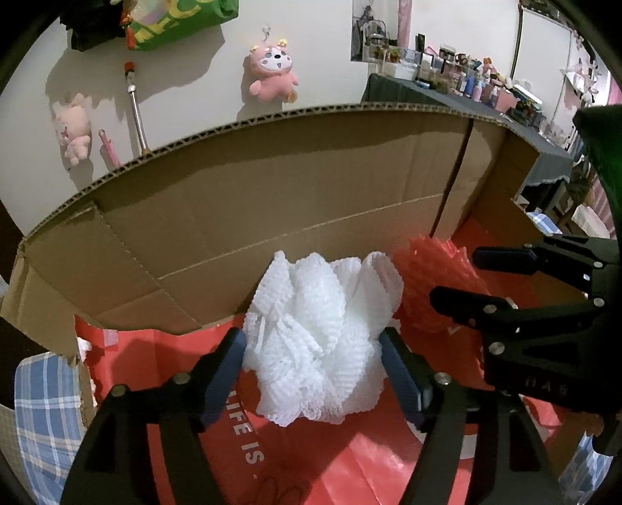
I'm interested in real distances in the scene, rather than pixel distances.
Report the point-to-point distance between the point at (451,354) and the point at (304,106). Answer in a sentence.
It comes to 97.9 cm.
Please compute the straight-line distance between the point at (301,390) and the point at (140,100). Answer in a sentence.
That's roughly 96.9 cm.
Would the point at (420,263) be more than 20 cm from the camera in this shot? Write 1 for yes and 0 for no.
0
